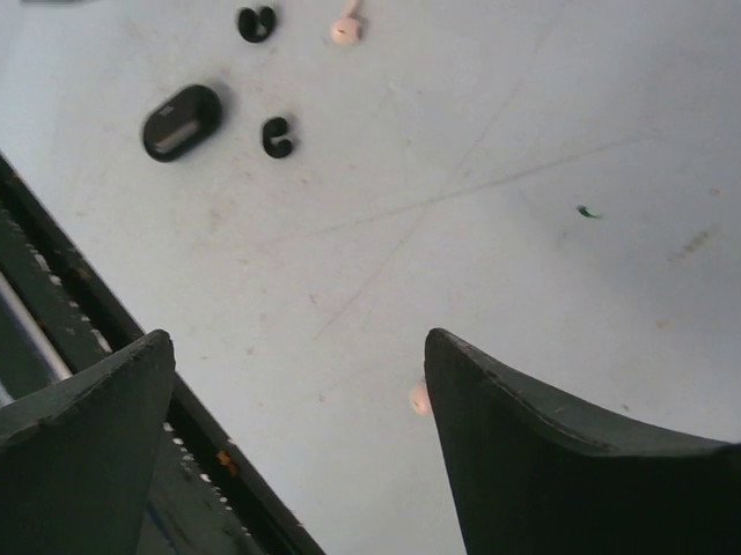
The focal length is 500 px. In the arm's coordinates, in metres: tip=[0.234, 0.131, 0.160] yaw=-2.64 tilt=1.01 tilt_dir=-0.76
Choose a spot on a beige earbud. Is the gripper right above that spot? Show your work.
Beige earbud: pixel (344, 31)
Going straight down, the gripper lands at: (418, 320)
Offset right in the image ≈ -0.037 m
Offset up in the image ≈ 0.176 m
Image right, in the arm's axes = (cos(yaw), sin(yaw)) = (cos(-2.64), sin(-2.64)) = (-0.877, -0.481)
Image up, in the arm's axes = (-sin(yaw), cos(yaw)) = (0.481, -0.877)
Move = offset right × image right + offset up × image up = -0.037 × (-0.877, -0.481) + 0.176 × (0.481, -0.877) = (0.117, -0.137) m
Target = tip + move = (0.234, 0.131) + (0.117, -0.137) = (0.351, -0.006) m
Length of the move = √(0.117² + (-0.137)²) = 0.180 m
Lined up (within 0.02 m)? 0.180 ≥ 0.02, so no
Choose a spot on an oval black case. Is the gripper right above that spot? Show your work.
Oval black case: pixel (184, 120)
Going straight down, the gripper lands at: (418, 320)
Offset right in the image ≈ -0.149 m
Offset up in the image ≈ 0.136 m
Image right, in the arm's axes = (cos(yaw), sin(yaw)) = (cos(-2.64), sin(-2.64)) = (-0.877, -0.481)
Image up, in the arm's axes = (-sin(yaw), cos(yaw)) = (0.481, -0.877)
Move = offset right × image right + offset up × image up = -0.149 × (-0.877, -0.481) + 0.136 × (0.481, -0.877) = (0.196, -0.048) m
Target = tip + move = (0.234, 0.131) + (0.196, -0.048) = (0.430, 0.083) m
Length of the move = √(0.196² + (-0.048)²) = 0.202 m
Lined up (within 0.02 m)? 0.202 ≥ 0.02, so no
